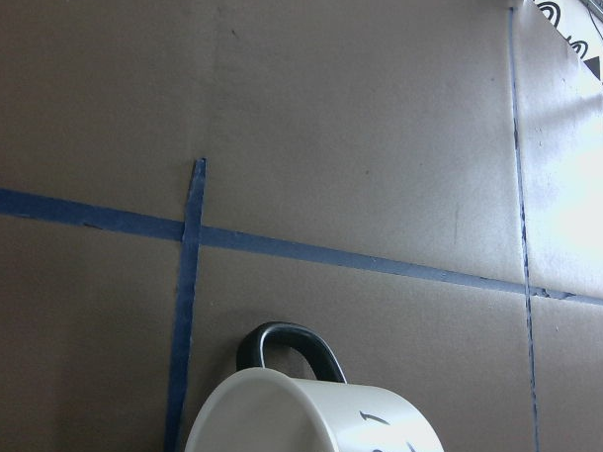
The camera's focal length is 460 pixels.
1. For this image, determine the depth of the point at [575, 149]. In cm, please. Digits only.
66
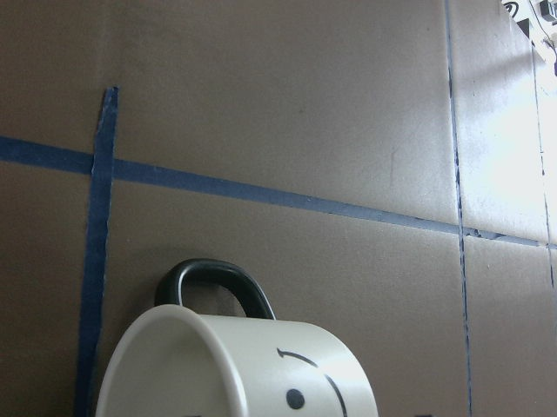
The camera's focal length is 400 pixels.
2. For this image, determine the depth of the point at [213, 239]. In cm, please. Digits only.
23
